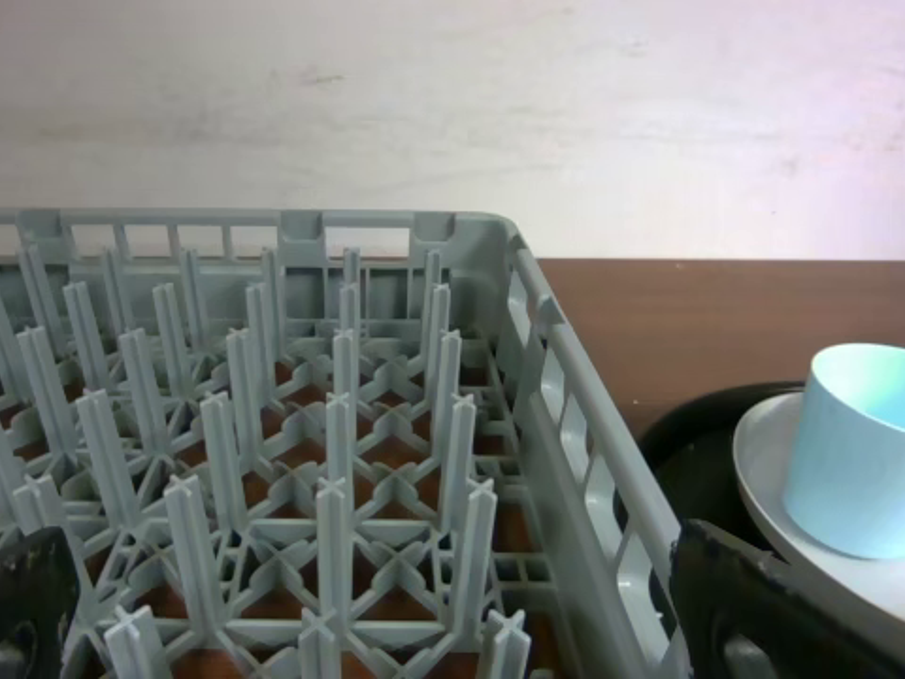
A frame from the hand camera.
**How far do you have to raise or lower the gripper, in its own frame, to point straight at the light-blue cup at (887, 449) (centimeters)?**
Move the gripper 8.9 centimeters down.

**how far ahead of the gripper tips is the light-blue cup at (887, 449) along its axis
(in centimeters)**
15.0 centimeters more.

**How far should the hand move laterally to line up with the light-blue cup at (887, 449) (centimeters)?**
Best guess: 22.6 centimeters right.

